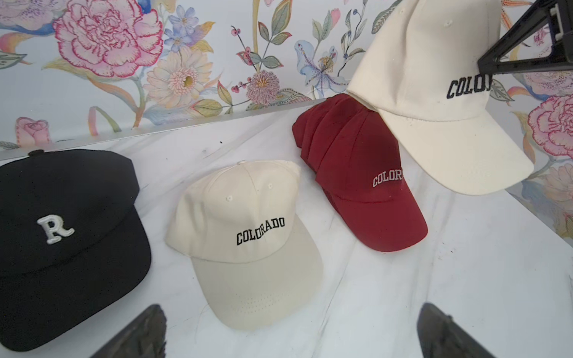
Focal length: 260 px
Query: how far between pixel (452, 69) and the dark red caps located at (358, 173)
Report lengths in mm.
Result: Approx. 197 millimetres.
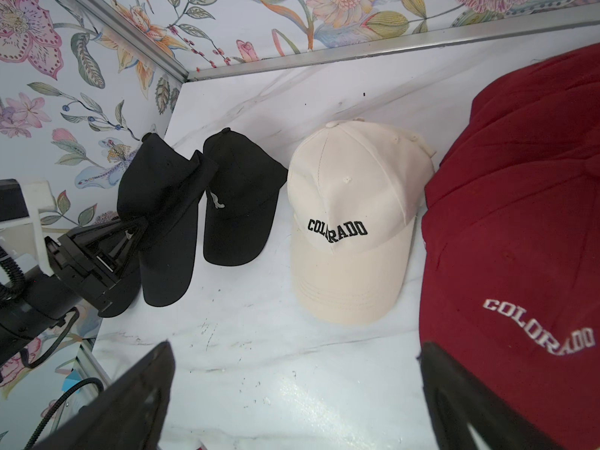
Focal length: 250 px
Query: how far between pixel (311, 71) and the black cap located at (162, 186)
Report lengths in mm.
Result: Approx. 327 millimetres.
